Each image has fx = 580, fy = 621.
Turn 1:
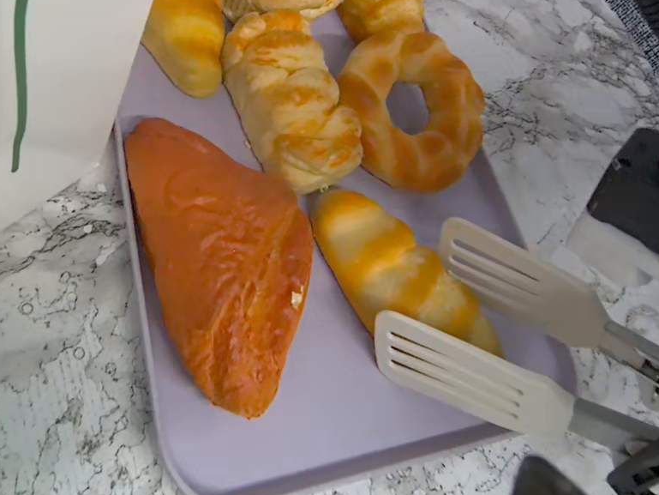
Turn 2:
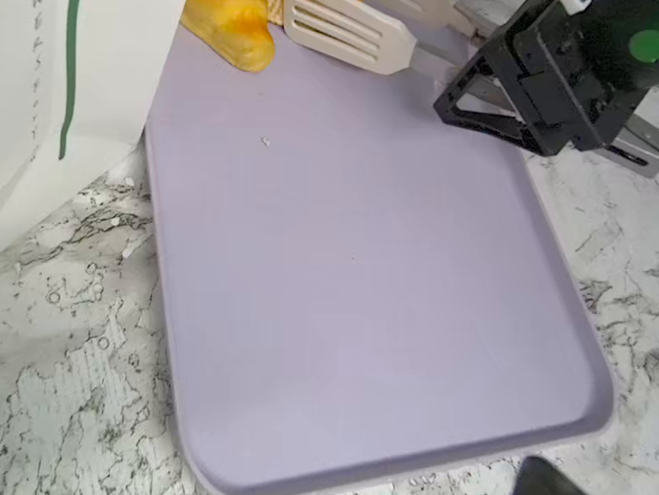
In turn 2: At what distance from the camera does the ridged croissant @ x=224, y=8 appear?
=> Roughly 12.8 inches from the viewpoint.
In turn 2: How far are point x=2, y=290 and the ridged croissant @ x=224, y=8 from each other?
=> Around 7.6 inches.
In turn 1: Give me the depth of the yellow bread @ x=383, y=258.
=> Around 12.7 inches.
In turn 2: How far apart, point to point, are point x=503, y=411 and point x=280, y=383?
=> My estimate is 5.3 inches.
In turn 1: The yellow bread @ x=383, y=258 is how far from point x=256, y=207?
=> Just about 3.2 inches.
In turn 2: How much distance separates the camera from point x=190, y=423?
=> Its depth is about 10.6 inches.
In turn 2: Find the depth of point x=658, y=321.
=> Estimated at 17.8 inches.
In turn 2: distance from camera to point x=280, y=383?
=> Depth: 11.7 inches.
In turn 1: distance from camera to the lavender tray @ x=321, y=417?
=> I'd say 12.2 inches.
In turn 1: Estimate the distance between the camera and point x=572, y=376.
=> Depth: 15.6 inches.
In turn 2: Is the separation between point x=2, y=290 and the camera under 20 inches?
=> yes
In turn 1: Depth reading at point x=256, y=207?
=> Estimated at 11.0 inches.
